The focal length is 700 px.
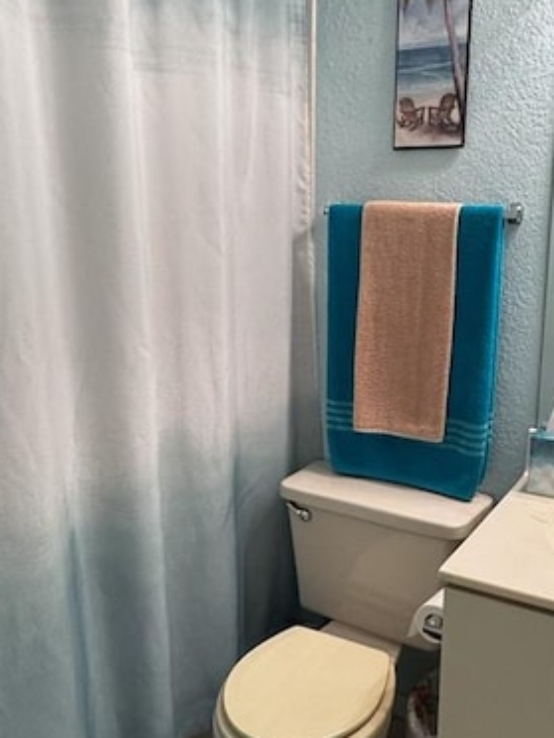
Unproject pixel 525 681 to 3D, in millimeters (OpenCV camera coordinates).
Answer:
(401, 504, 1092)

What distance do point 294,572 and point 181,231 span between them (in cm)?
103

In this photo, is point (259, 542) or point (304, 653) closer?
point (304, 653)

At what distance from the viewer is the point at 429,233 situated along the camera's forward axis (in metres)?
1.54

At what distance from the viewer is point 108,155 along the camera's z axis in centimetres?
132

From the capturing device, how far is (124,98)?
4.30ft

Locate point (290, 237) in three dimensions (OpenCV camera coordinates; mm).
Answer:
(42, -335, 1809)

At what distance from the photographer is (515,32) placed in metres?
1.46

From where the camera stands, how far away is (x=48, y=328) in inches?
49.8

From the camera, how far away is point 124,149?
1.33 m

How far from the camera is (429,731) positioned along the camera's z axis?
63.5 inches

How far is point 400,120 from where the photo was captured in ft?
5.31

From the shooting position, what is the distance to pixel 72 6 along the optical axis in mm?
1270

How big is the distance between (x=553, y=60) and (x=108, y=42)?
34.7 inches

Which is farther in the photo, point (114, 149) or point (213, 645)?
point (213, 645)

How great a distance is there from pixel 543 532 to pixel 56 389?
3.02 feet

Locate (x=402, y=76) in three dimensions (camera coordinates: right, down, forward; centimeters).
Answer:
(29, -66, 159)

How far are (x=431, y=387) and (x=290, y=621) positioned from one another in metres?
0.89

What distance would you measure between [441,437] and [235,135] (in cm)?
84

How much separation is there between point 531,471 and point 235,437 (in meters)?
0.70

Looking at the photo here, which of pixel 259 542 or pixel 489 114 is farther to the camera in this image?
pixel 259 542
